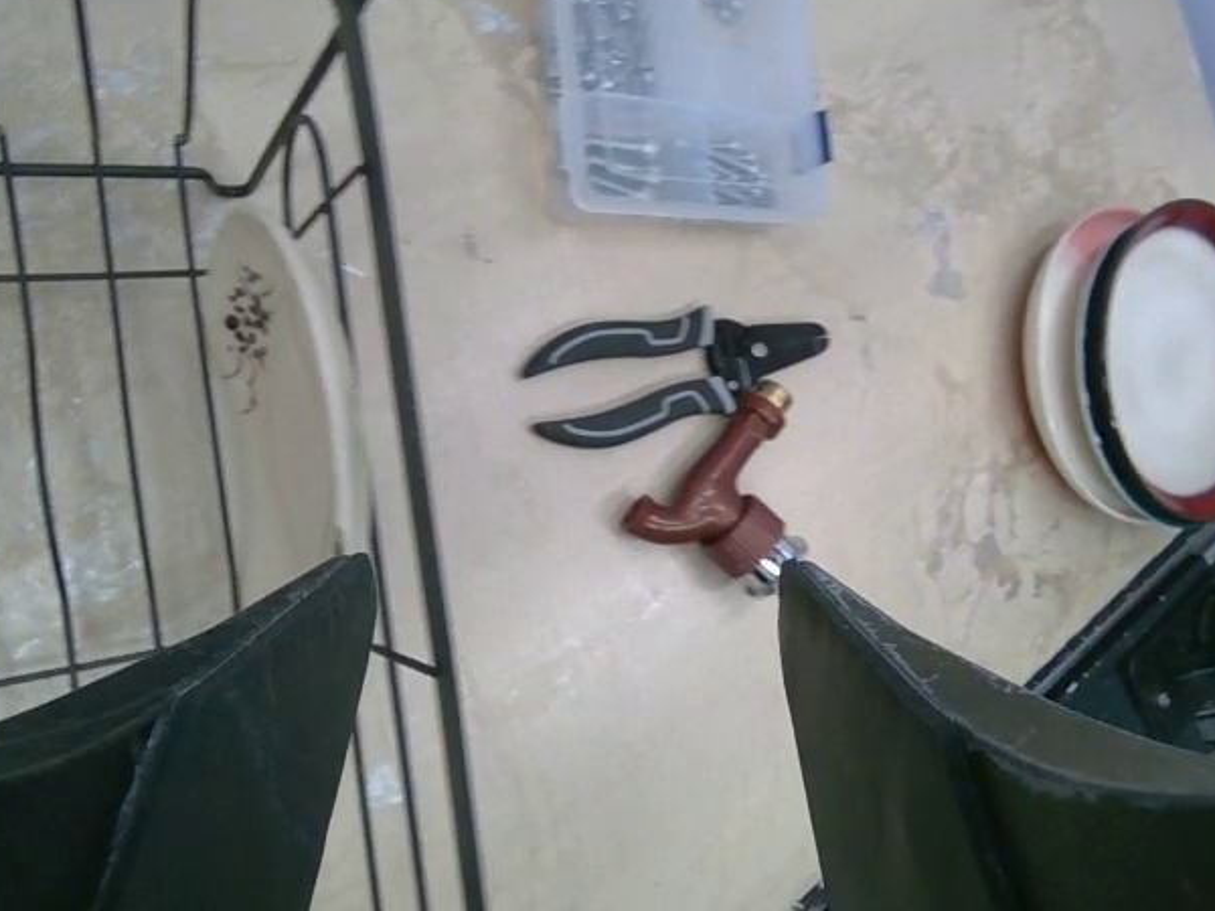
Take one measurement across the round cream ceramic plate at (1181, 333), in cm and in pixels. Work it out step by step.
True span ~ 17.1 cm
Opposite edges: (1177, 229), (1188, 494)
Span in pixels = sqrt((1188 - 1177)**2 + (494 - 229)**2) = 265 px
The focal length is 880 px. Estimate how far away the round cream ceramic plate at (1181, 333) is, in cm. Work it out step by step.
Depth = focal length * true span / span in pixels = 880 * 17.1 / 265 = 56.8 cm
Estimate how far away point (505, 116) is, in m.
0.404
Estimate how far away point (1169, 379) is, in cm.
55.3
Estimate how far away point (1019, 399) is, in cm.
55.8
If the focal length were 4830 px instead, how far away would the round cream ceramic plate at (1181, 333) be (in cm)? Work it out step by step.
Depth = focal length * true span / span in pixels = 4830 * 17.1 / 265 = 311.7 cm
